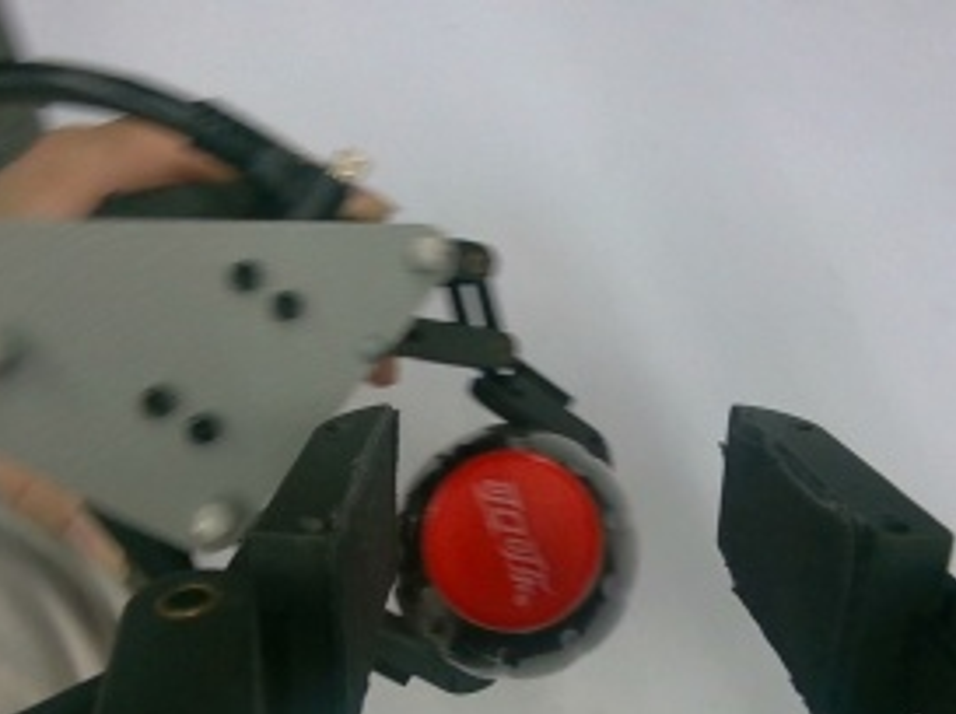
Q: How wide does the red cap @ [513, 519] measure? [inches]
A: 1.3
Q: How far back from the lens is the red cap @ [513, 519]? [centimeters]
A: 14.2
